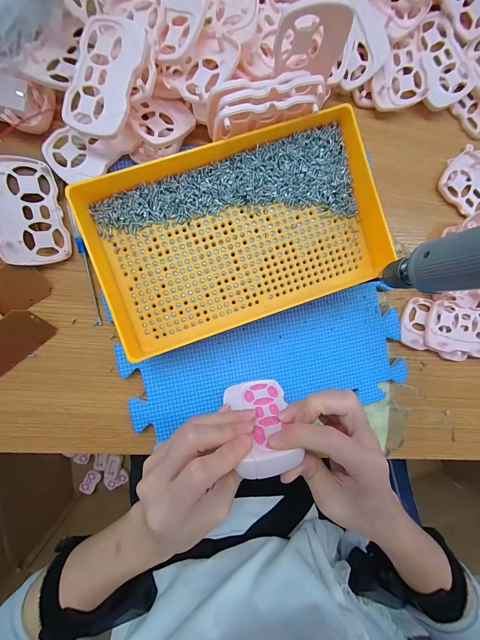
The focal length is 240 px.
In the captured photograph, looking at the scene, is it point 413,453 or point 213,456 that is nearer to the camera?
point 213,456

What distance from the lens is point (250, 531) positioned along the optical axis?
10.51 inches

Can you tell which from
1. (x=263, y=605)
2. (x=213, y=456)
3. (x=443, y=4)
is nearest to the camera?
(x=213, y=456)

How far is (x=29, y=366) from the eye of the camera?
0.23 m

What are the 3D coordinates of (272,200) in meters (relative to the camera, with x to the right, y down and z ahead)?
(0.030, -0.111, 0.224)

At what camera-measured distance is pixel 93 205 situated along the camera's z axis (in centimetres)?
21.1

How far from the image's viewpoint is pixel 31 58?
0.662ft

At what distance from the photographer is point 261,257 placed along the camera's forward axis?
228 millimetres

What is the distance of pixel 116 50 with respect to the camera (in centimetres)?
18.9

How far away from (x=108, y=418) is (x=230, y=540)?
0.614ft

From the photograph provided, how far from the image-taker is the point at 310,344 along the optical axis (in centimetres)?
24.7

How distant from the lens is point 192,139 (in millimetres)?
235

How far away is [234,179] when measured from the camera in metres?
0.21

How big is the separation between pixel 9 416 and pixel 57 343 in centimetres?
8.4

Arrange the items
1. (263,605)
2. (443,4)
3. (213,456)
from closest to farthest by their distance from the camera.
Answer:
(213,456) → (263,605) → (443,4)

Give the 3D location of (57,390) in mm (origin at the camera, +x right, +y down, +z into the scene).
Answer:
(-180, 70, 238)

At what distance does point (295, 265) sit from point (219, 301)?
0.08m

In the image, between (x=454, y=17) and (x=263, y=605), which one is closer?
(x=263, y=605)

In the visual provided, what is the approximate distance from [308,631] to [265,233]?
0.32m

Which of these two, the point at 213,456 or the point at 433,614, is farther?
the point at 433,614

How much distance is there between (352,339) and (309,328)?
1.88 inches

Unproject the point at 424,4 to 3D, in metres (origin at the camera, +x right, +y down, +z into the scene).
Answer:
(0.174, -0.298, 0.228)

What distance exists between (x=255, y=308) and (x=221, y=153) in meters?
0.14
